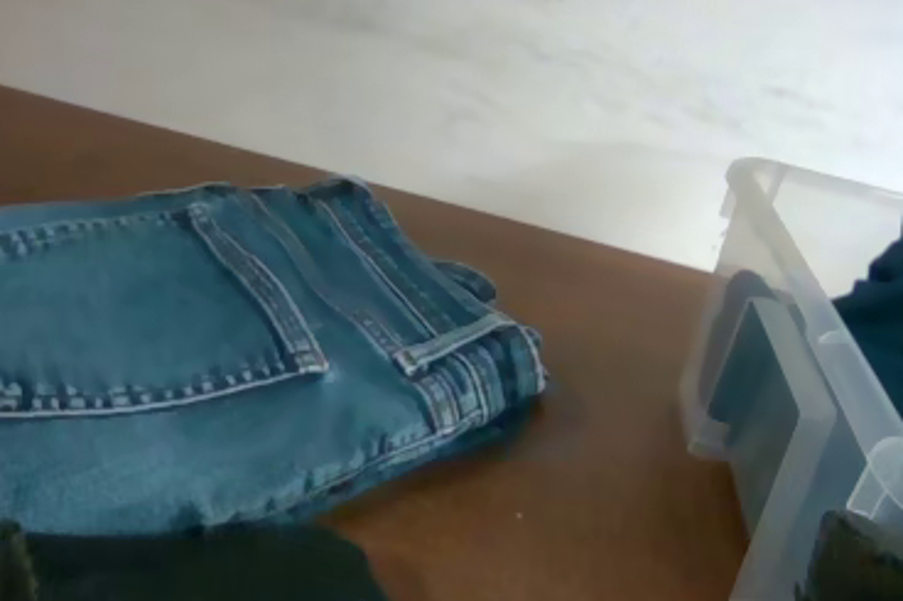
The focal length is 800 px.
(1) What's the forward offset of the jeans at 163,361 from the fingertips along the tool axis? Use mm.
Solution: Close to 193 mm.
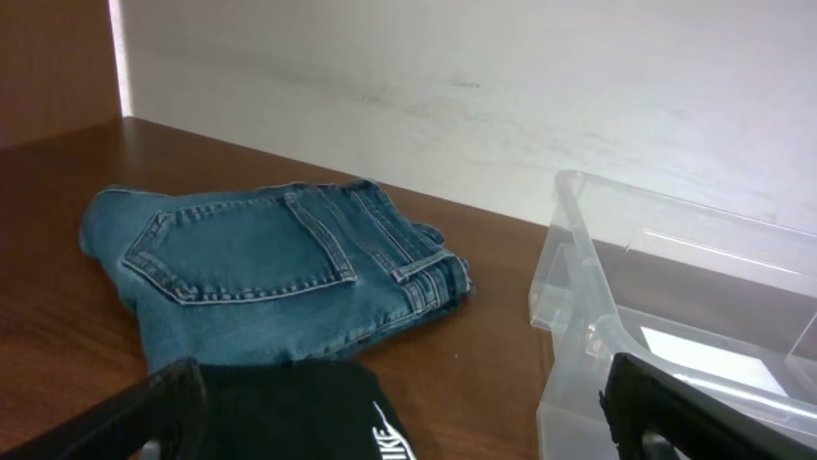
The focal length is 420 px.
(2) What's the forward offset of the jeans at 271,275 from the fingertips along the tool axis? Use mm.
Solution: Close to 193 mm.
